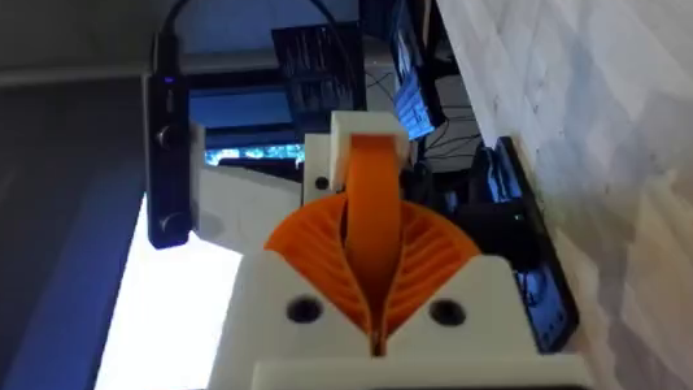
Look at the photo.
1. Is the point at [518, 53] more in the foreground than the point at [620, 185]? Answer yes or no.
no
2. what depth is the point at [92, 287] at
Measure in centimeters.
285.4 cm
3. What's farther from the viewpoint: the point at [541, 324] or the point at [73, 303]?
the point at [73, 303]
4. Does the point at [636, 194] appear closer to the camera than the point at [46, 260] in this picture? Answer yes or no.
yes
5. Next, the distance between the point at [73, 303] and the point at [46, 260]. Measure in centimeters.
39.6 cm
